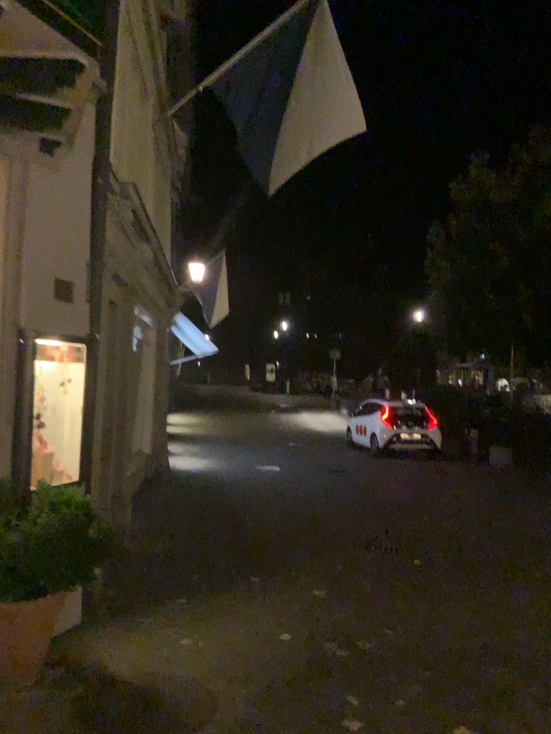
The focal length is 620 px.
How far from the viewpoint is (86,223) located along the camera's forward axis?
162 inches

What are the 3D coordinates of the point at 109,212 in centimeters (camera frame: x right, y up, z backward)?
(-120, 107, -449)

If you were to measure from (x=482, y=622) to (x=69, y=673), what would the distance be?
285cm

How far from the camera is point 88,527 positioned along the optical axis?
3.24m

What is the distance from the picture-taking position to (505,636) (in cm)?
422

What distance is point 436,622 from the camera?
14.6 ft

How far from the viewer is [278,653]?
384 cm

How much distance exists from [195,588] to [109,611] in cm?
75

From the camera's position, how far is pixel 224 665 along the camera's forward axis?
3.65 metres

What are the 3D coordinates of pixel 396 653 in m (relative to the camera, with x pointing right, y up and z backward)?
(0.77, -1.87, -3.91)

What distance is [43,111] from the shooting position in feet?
10.7

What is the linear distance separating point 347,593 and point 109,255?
3256mm

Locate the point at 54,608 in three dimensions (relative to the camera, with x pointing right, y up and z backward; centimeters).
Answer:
(-116, -131, -325)

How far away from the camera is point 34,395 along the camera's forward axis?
3.83 meters

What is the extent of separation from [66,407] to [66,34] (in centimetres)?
231

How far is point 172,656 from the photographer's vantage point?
147 inches
